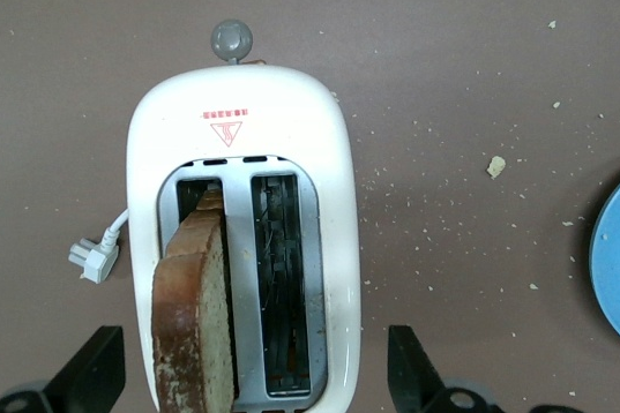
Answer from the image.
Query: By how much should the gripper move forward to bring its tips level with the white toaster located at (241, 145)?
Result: About 8.3cm.
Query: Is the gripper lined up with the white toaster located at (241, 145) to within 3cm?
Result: No
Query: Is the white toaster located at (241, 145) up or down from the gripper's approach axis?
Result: Up.
